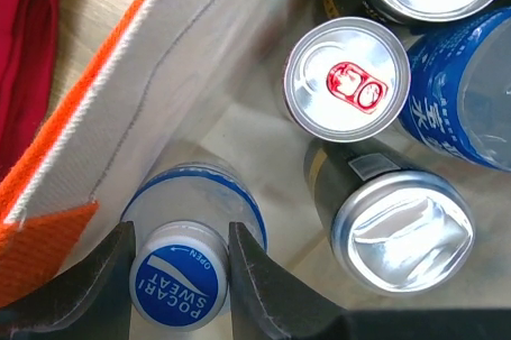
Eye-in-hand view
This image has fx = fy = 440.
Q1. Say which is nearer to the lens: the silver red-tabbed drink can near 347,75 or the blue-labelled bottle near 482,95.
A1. blue-labelled bottle

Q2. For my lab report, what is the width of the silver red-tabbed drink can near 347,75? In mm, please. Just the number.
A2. 51

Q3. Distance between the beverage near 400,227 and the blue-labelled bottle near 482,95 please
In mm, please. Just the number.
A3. 58

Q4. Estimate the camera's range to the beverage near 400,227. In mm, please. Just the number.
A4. 176

